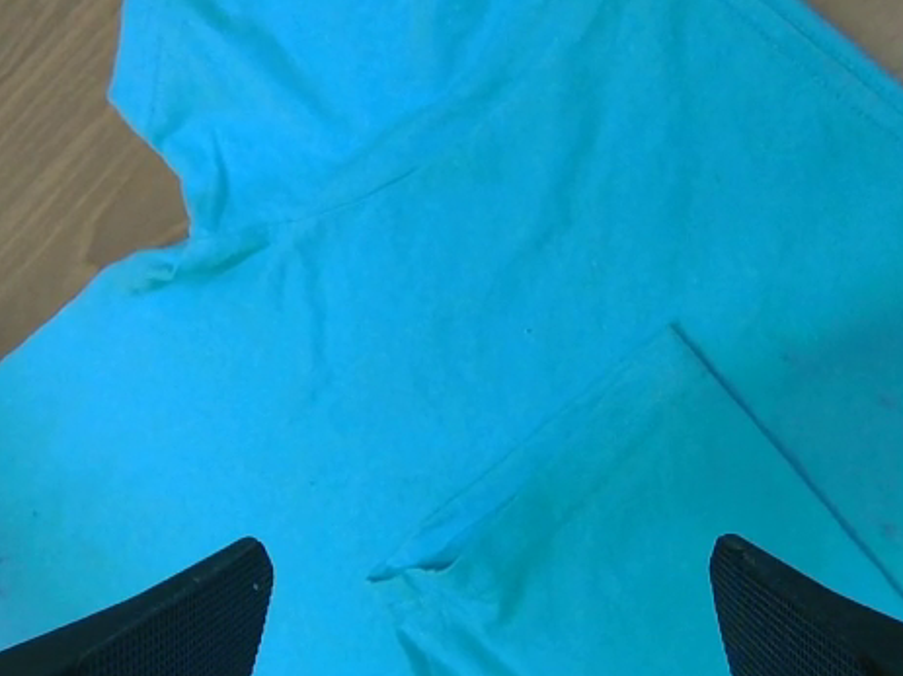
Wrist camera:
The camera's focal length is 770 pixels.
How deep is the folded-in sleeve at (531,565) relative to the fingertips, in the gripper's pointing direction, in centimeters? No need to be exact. 7 centimeters.
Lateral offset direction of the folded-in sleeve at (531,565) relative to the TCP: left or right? Right.
